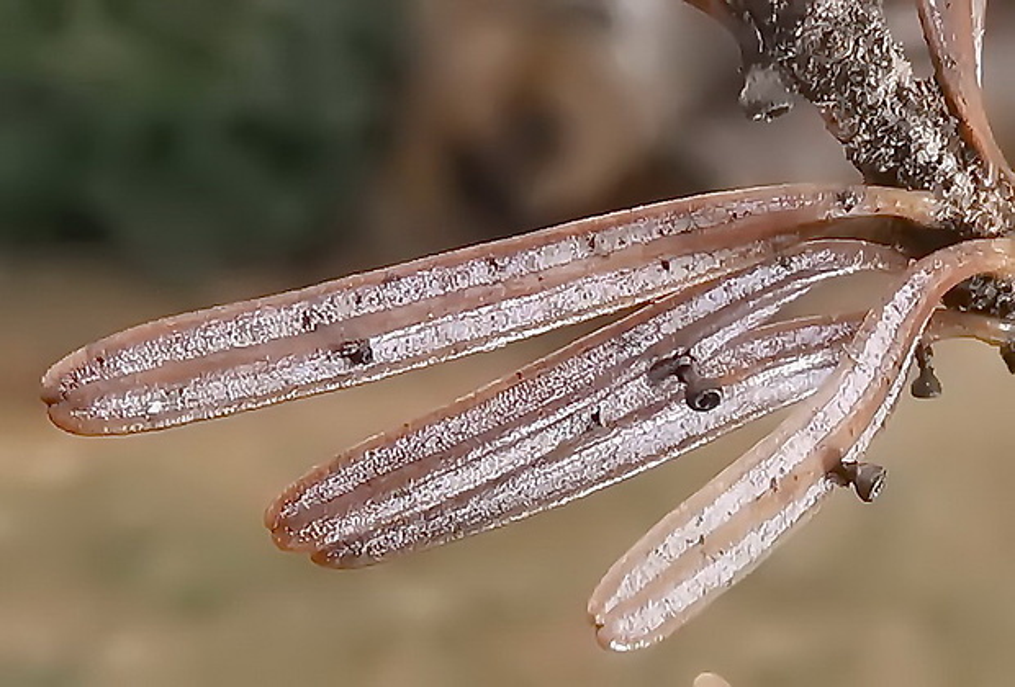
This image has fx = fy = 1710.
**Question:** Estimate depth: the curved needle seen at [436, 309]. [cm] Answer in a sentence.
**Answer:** I'd say 3cm.

